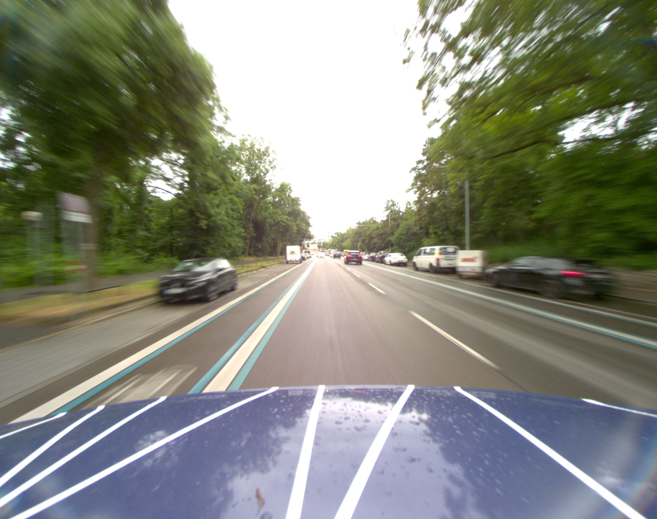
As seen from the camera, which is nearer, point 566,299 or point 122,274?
point 566,299

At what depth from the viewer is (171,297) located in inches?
306

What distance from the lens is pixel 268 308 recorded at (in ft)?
25.8

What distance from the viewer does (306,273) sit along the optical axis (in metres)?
20.4

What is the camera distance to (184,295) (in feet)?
25.8

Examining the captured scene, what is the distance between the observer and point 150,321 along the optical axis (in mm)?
6922

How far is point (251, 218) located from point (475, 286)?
123 ft

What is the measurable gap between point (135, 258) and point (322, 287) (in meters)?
13.2

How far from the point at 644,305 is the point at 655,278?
2692 mm

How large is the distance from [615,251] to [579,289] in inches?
210

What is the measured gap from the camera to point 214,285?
885cm

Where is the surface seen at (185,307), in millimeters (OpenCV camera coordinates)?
(-4620, 1546, 8430)

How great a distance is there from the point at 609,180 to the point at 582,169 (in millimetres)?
995

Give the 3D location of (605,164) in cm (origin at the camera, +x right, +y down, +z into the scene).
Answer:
(1135, -391, 1106)

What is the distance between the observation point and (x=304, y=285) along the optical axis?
13.3 m

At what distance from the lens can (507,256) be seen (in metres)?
17.6

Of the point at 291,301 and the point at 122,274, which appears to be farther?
the point at 122,274

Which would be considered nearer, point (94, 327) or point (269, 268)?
point (94, 327)

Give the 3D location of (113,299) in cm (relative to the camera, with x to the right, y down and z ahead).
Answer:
(-670, 124, 807)

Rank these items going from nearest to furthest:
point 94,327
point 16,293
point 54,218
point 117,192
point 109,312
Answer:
point 94,327 < point 109,312 < point 16,293 < point 117,192 < point 54,218

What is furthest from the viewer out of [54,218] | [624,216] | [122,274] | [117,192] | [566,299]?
[54,218]

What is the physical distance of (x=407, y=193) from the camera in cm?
6086

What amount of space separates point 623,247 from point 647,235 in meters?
1.27
